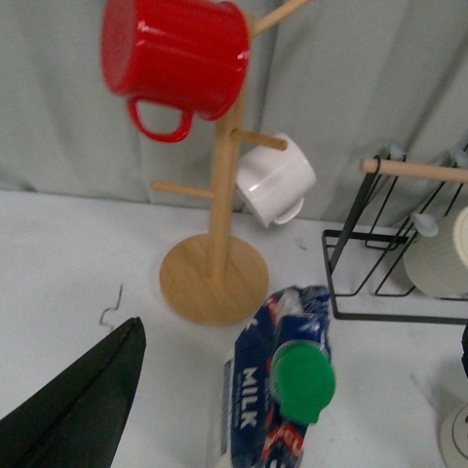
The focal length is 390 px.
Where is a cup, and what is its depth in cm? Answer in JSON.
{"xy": [175, 54], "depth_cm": 21.4}
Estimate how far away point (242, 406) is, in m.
0.258
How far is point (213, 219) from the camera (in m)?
0.371
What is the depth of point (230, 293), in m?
0.439
